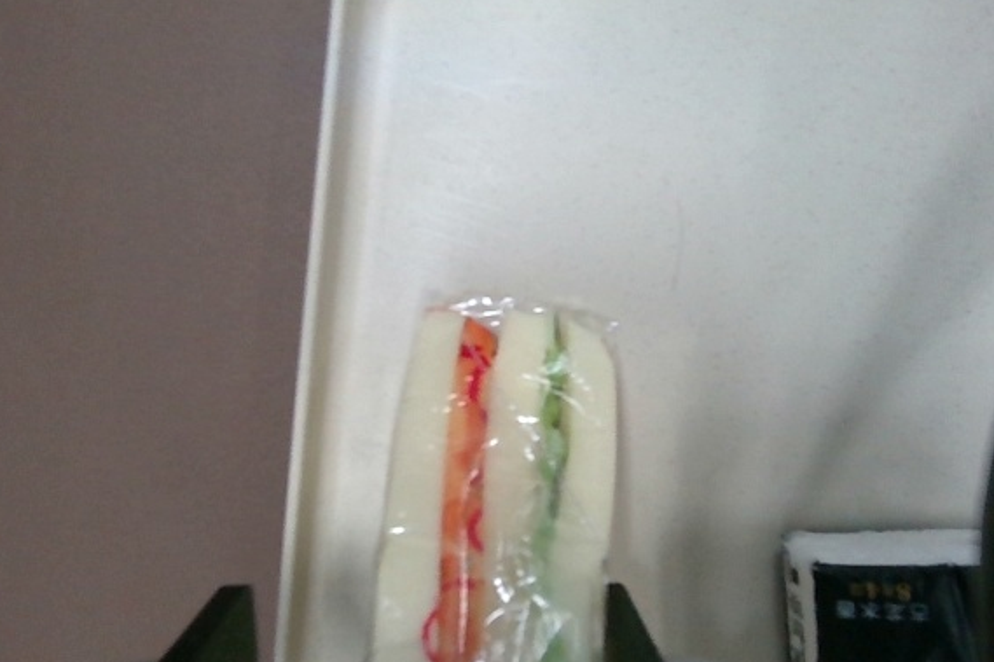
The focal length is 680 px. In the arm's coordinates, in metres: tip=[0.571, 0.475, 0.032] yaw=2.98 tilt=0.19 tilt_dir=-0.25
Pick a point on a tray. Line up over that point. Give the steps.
Tray: at (739, 152)
Spot straight below the gripper: (428, 599)
Offset right in the picture ≈ 0.072 m
Offset up in the picture ≈ 0.103 m
Picture right, in the arm's axes = (cos(yaw), sin(yaw)) = (cos(2.98), sin(2.98)) = (-0.987, 0.161)
Picture up, in the arm's axes = (-sin(yaw), cos(yaw)) = (-0.161, -0.987)
Move = offset right * picture right + offset up * picture up = 0.072 * (-0.987, 0.161) + 0.103 * (-0.161, -0.987) = (-0.088, -0.090) m
New position = tip + move = (0.571, 0.475) + (-0.088, -0.090) = (0.483, 0.385) m
Length of the move = sqrt((-0.088)^2 + (-0.090)^2) = 0.126 m
Lined up before the move (within 0.02 m)? 0.126 >= 0.02, so no
